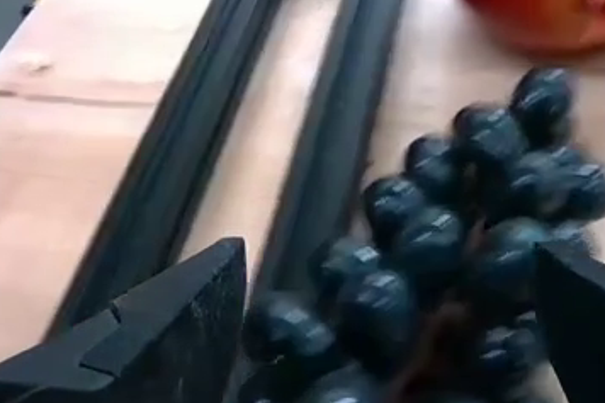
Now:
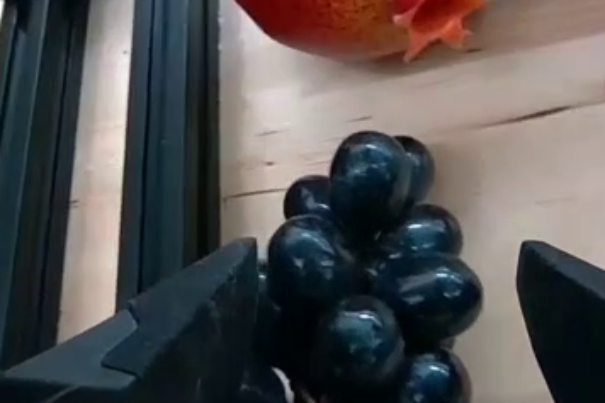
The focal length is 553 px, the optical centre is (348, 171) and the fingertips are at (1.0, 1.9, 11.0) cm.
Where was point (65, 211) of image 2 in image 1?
[242, 104]
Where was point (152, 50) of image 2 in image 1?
[359, 7]
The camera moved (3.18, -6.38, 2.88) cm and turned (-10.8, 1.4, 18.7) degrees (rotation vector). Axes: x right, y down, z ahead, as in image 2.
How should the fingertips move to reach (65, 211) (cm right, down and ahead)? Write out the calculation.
Same point in image 1: (242, 104)
Lens distortion: small
Without the rotation = (242, 104) rotated by (10.8, -1.4, -18.7) degrees = (190, 38)
Shift in y = 38 - 211 = -173 px
Pixels from centre = 38 - 171 = -133 px
Depth = (focal length × move down - pixels from centre × move ahead) / shift = (553 × (-6.38) - (-133) × 2.88) / (-173) = (-3528.14 - (-383.04)) / (-173) = -3145.1 / (-173) = 18.2 cm
Right of the camera = (x - centre x) × depth / focal length = (65 - 348) × 18.2 / 553 = -9.3 cm
Down from the camera = (y - centre y) × depth / focal length = (211 - 171) × 18.2 / 553 = 1.3 cm
From the fingertips = (right, down, depth) - fingertips = (-9.3, 1.3, 18.2) - (1.0, 1.9, 11.0) = (-10.3, -0.6, 7.2) cm
Between the fingers? no
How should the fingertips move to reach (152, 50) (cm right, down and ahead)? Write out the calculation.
Same point in image 1: (359, 7)
Lens distortion: small
Without the rotation = (359, 7) rotated by (10.8, -1.4, -18.7) degrees = (271, -105)
Shift in y = -105 - 50 = -155 px
Pixels from centre = -105 - 171 = -276 px
Depth = (focal length × move down - pixels from centre × move ahead) / shift = (553 × (-6.38) - (-276) × 2.88) / (-155) = (-3528.14 - (-794.88)) / (-155) = -2733.26 / (-155) = 17.6 cm
Right of the camera = (x - centre x) × depth / focal length = (152 - 348) × 17.6 / 553 = -6.2 cm
Down from the camera = (y - centre y) × depth / focal length = (50 - 171) × 17.6 / 553 = -3.9 cm
From the fingertips = (right, down, depth) - fingertips = (-6.2, -3.9, 17.6) - (1.0, 1.9, 11.0) = (-7.2, -5.8, 6.6) cm
Between the fingers? no
